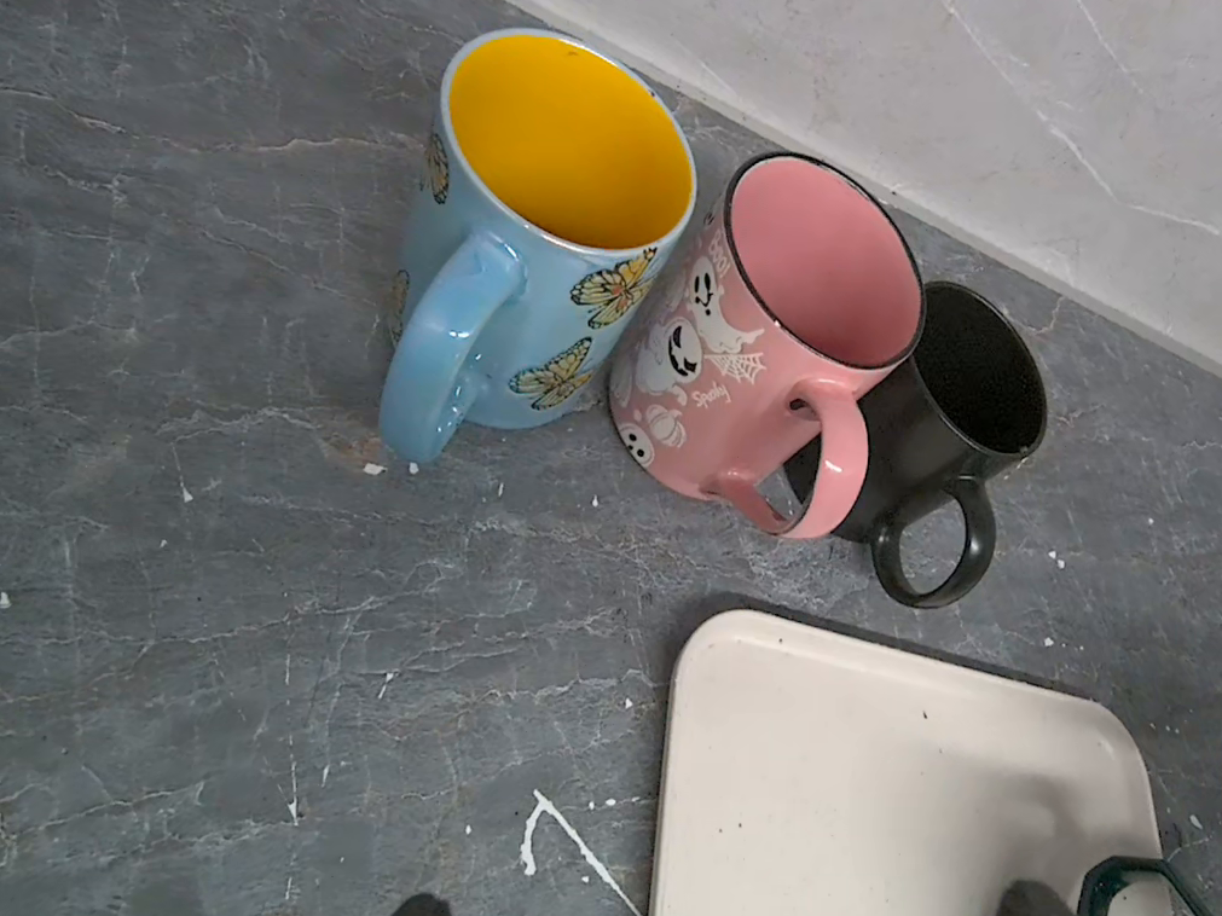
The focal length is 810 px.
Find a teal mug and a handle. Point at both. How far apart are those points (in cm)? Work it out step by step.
Teal mug: pixel (556, 189), depth ≈ 31.2 cm
Handle: pixel (435, 384), depth ≈ 23.6 cm
Offset across the image ≈ 8.1 cm
Depth offset = 31.2 - 23.6 = 7.6 cm
Straight-line distance = sqrt(offset across the image^2 + depth offset^2) = sqrt(8.1^2 + 7.6^2) = 11.1 cm
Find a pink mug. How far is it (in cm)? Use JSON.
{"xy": [806, 279], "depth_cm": 33.8}
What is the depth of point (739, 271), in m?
0.268
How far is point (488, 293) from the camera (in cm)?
23.6
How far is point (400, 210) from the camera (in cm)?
35.3
